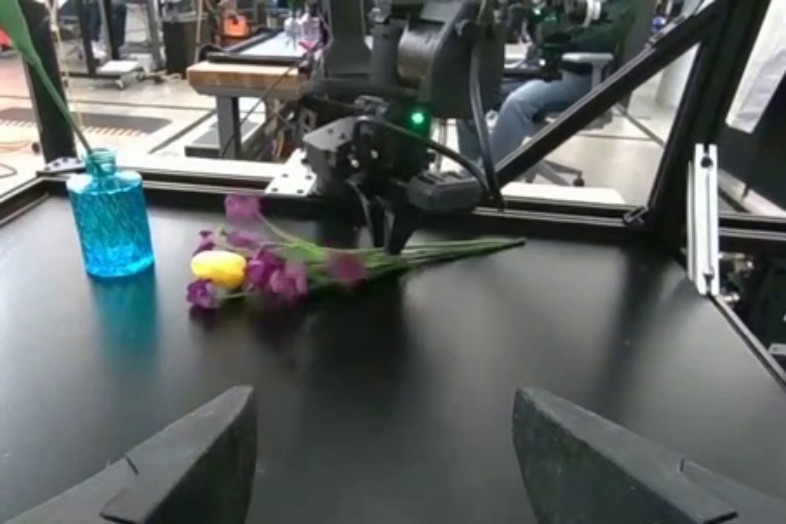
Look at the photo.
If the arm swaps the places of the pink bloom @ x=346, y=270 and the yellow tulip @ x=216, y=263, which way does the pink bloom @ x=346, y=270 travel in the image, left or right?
left

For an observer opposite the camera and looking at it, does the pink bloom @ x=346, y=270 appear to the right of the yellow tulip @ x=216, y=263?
no

